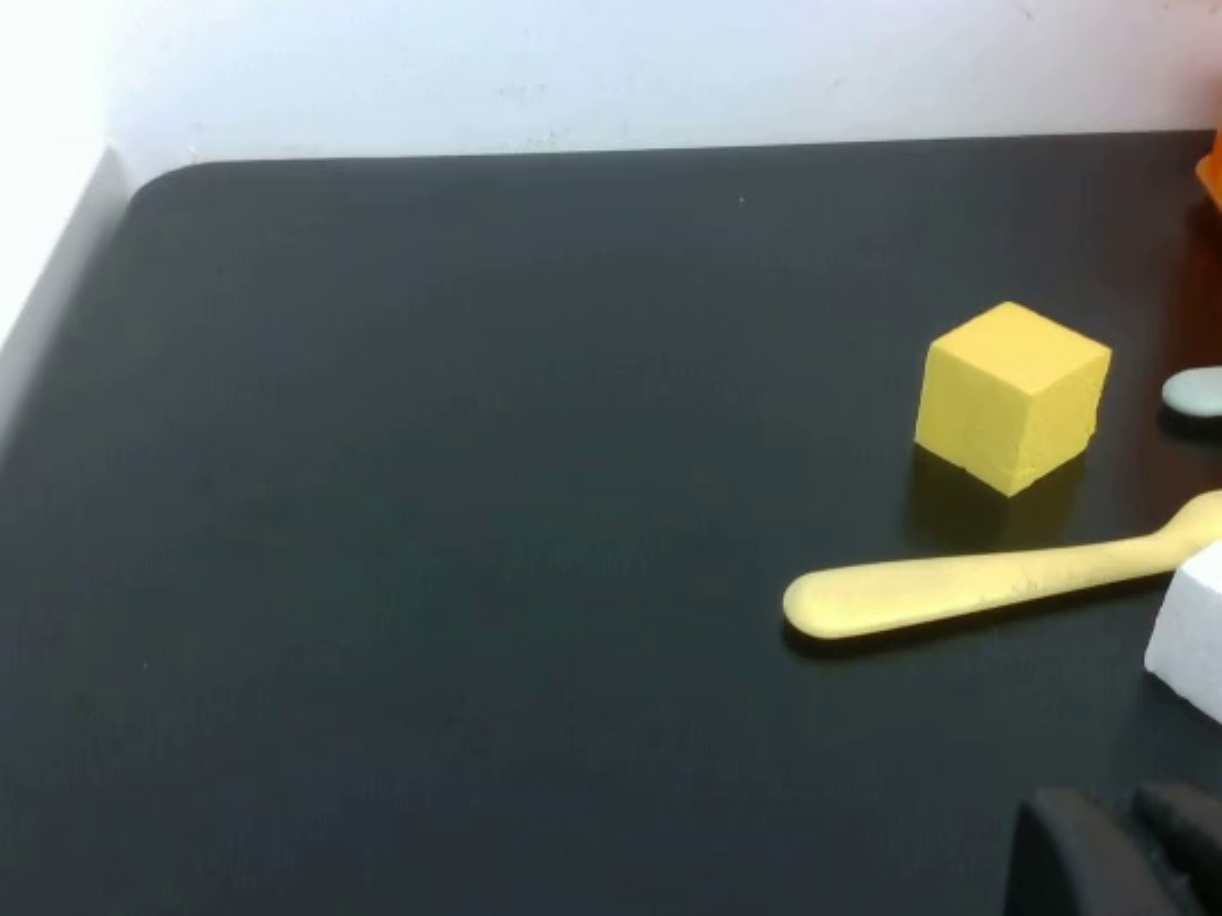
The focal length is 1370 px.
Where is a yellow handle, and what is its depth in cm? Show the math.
Position in the image: (843, 601)
Endpoints: (787, 612), (1175, 547)
Size in pixels = sqrt((1175 - 787)^2 + (612 - 547)^2) = 393 px
Actual size: about 10.3 cm
Depth = focal length * actual size / size in pixels = 1370 * 10.3 / 393 = 35.9 cm
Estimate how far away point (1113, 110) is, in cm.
54.9
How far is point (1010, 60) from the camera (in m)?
0.536
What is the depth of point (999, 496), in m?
0.381
